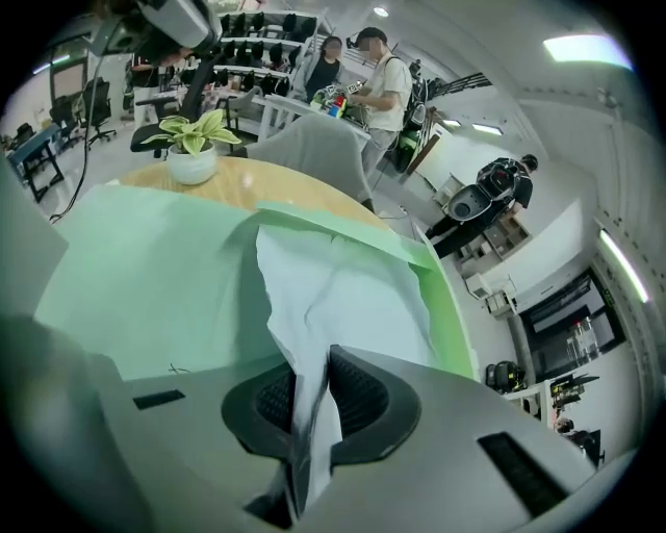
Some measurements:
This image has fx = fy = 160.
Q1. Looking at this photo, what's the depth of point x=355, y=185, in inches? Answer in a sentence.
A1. Measured from the camera, point x=355, y=185 is 22.9 in away.

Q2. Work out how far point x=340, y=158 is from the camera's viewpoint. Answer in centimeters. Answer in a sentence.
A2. Measured from the camera, point x=340, y=158 is 57.2 cm away.

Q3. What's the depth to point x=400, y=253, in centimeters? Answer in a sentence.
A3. The z-distance from the camera to point x=400, y=253 is 16.5 cm.

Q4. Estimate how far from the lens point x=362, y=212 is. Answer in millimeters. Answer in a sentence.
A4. Point x=362, y=212 is at a depth of 243 mm.

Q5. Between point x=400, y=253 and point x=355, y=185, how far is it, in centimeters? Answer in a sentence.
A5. The straight-line distance between point x=355, y=185 and point x=400, y=253 is 52.0 cm.

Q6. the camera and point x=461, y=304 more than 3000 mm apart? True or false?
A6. false

